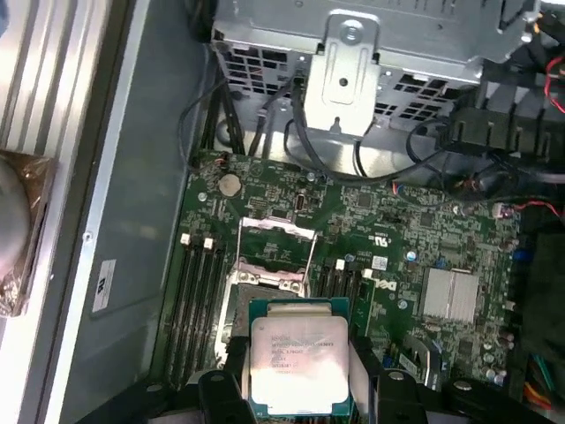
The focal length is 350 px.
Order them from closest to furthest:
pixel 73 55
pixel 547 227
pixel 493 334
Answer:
pixel 547 227, pixel 493 334, pixel 73 55

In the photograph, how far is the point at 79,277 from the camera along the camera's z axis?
169mm

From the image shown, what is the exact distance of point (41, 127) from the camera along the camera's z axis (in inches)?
13.86

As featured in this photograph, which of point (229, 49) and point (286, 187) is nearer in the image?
point (229, 49)

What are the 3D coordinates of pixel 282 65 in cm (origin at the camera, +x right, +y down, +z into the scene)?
(0.2, -11.7, 27.1)

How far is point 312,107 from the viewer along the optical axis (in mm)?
241

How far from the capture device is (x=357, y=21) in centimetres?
24.4

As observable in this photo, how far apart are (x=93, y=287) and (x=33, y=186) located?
205 millimetres

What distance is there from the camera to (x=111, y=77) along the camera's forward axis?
175mm

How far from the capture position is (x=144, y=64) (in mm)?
191

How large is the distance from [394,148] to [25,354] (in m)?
0.41

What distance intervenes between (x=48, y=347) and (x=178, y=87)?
0.627ft

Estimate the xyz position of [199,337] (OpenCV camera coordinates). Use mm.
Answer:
(-72, 108, 311)

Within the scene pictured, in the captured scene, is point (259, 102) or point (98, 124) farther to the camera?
point (259, 102)

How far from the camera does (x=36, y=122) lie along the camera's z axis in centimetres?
35.3

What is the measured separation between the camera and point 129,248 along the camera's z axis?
231 millimetres

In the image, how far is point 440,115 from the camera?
305mm

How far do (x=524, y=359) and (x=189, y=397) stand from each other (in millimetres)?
301

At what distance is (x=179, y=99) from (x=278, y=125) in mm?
102

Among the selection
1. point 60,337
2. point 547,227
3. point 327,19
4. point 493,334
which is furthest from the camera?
point 493,334

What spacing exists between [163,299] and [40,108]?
0.770ft

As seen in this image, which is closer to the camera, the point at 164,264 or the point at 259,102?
the point at 164,264

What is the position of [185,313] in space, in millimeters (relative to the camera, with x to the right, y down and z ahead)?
(-84, 86, 310)
